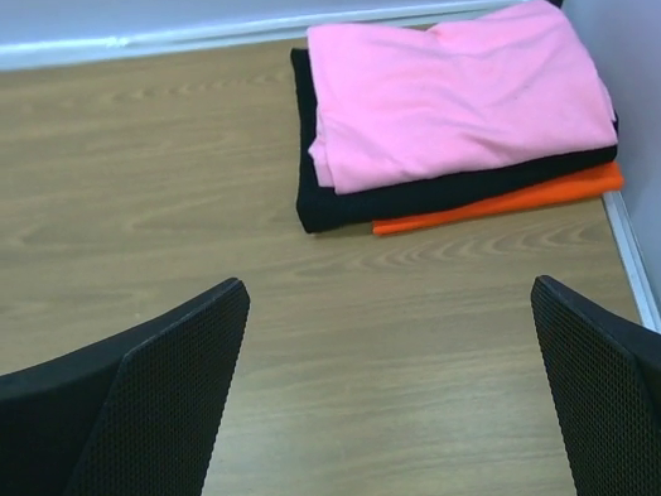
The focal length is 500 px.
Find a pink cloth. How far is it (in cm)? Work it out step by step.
Location: (498, 88)
Edges: (318, 112), (593, 66)
Size in the image = √((593 - 318)² + (112 - 66)²) = 279 px
Real size ≈ 24.4 cm
Distance = focal length · real size / size in the image = 500 · 24.4 / 279 = 43.7 cm
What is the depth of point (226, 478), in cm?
36.6
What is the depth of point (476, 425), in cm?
37.5
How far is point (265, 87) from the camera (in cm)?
54.8
